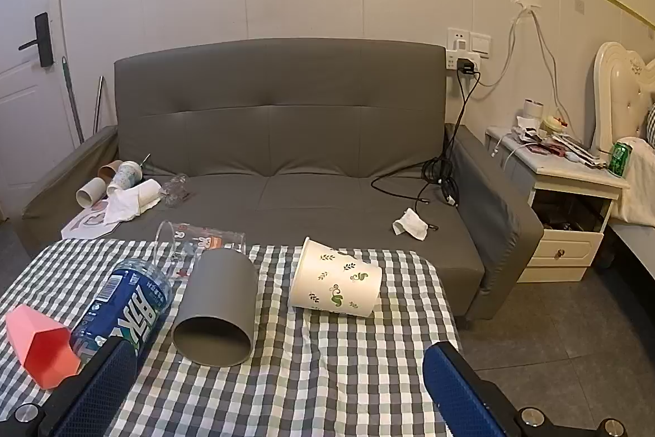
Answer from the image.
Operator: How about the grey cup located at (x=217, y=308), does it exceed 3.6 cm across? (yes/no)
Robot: yes
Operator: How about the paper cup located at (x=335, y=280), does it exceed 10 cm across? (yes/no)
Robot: no
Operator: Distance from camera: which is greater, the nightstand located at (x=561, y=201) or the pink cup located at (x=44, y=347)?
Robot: the nightstand
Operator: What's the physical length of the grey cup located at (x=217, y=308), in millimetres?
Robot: 114 mm
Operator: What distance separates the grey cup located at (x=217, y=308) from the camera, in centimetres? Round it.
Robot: 27 cm
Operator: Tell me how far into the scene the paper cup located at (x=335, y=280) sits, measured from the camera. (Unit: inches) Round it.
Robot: 12 in
